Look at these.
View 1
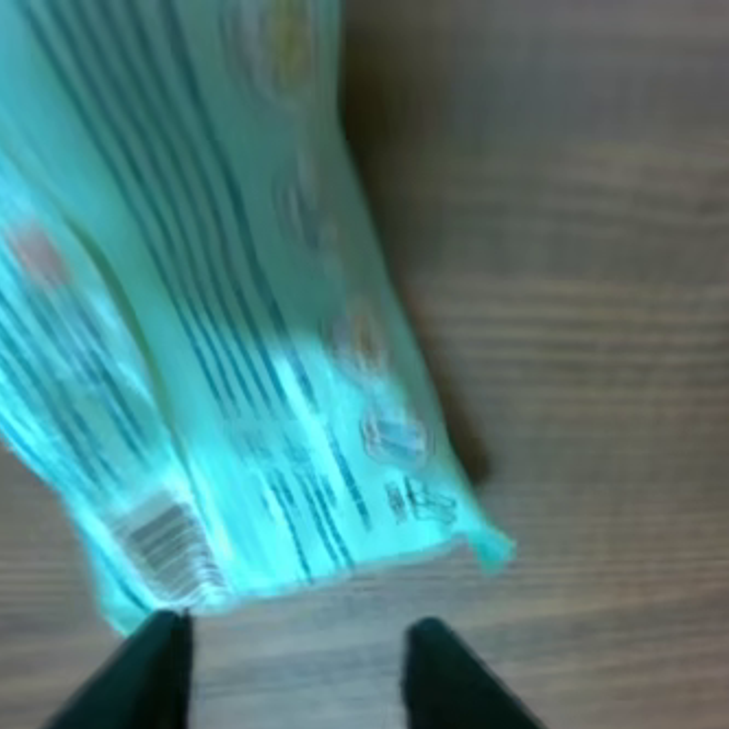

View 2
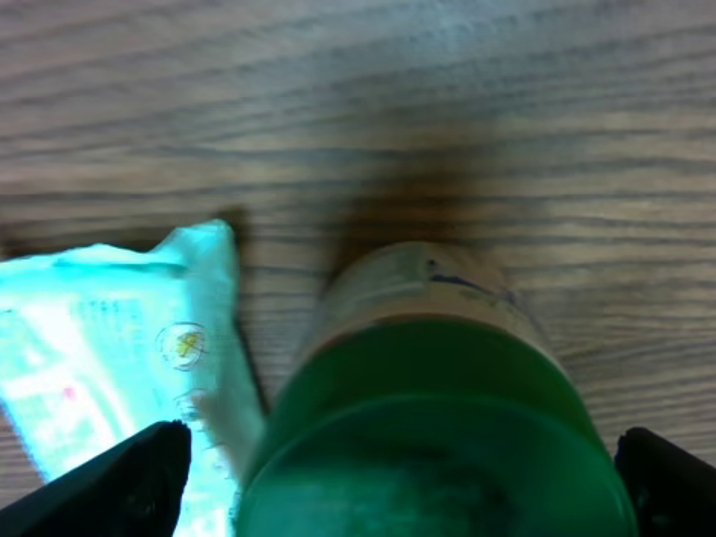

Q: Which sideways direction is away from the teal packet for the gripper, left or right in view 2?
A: Right.
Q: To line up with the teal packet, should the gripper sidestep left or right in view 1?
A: Left.
